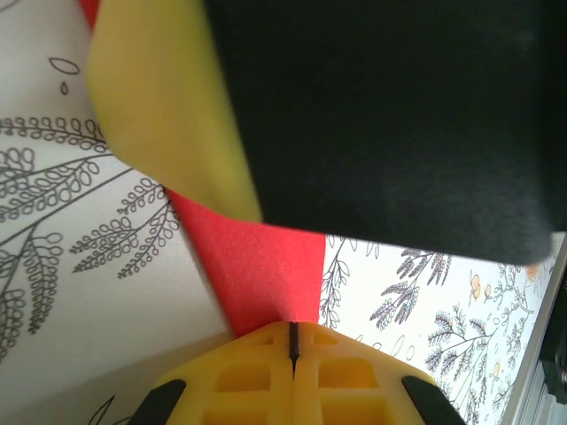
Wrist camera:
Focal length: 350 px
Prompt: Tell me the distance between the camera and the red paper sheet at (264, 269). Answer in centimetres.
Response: I'd estimate 8.7 cm.

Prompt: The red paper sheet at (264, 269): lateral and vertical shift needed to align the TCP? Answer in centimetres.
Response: Go 0.7 cm left and 2.1 cm up.

